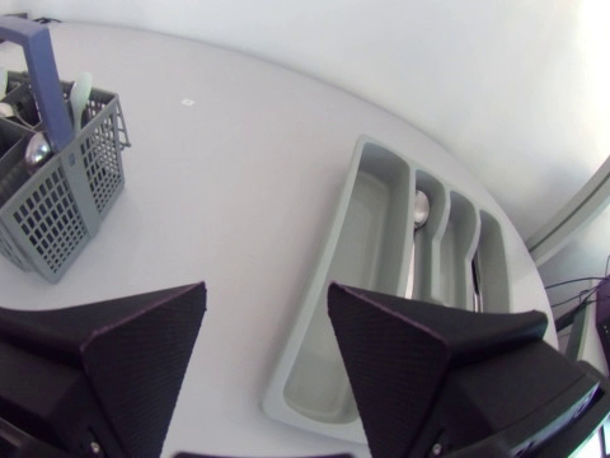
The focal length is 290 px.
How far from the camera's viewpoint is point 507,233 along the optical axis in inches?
20.29

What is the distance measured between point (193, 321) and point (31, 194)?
15.1cm

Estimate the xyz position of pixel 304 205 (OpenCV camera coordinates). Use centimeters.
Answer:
(-0.1, -2.9, 35.3)

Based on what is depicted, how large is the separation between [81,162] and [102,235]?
9.7 centimetres

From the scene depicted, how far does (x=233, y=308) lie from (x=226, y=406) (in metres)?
0.09

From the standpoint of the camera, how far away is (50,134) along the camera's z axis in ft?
0.42

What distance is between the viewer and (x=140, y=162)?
0.30 meters

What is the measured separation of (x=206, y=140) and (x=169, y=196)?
11.0cm

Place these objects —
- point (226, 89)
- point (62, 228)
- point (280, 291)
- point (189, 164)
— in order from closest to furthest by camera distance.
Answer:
point (62, 228), point (280, 291), point (189, 164), point (226, 89)

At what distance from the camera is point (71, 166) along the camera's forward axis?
0.513ft

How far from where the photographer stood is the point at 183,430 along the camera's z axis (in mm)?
174

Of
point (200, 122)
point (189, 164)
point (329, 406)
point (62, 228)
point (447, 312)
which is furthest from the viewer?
point (200, 122)

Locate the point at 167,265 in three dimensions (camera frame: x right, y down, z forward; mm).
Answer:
(-129, 36, 250)

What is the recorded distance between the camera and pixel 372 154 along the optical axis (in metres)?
0.40

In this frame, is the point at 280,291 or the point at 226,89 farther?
the point at 226,89

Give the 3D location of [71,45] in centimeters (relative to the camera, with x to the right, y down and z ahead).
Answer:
(-55.0, -44.5, 41.7)

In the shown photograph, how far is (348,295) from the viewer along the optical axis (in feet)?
0.32

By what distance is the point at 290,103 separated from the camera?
486 mm

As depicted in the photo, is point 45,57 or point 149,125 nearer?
point 45,57

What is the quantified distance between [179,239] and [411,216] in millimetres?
257

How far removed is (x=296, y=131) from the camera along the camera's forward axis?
44.0 centimetres

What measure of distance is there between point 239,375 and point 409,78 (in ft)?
2.08

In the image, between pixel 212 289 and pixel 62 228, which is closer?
pixel 62 228
